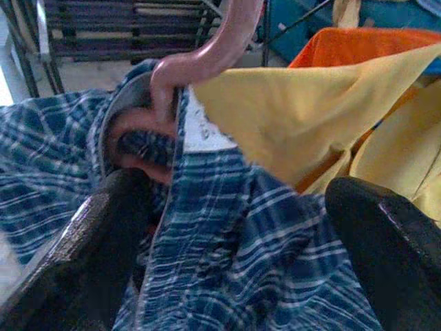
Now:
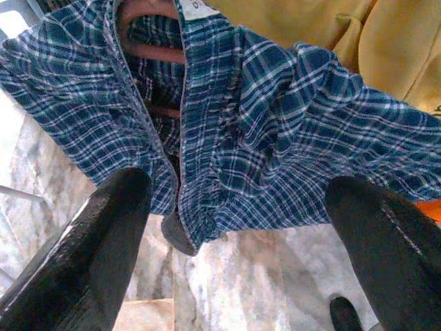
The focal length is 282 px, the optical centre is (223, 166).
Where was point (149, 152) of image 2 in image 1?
hidden
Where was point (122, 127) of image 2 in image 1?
hidden
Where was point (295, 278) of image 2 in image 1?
out of view
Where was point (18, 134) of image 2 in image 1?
out of view
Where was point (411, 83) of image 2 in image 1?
hidden
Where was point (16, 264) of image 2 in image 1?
out of view
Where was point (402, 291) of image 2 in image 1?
on the gripper
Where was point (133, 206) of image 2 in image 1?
on the gripper
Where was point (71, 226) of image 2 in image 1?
on the gripper
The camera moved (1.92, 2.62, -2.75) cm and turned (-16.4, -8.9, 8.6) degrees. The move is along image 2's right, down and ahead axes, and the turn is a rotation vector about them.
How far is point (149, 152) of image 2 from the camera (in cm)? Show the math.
In image 1: hidden, so can't triangulate
Depth ≈ 25.9 cm
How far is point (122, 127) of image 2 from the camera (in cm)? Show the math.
In image 1: hidden, so can't triangulate
Depth ≈ 24.6 cm
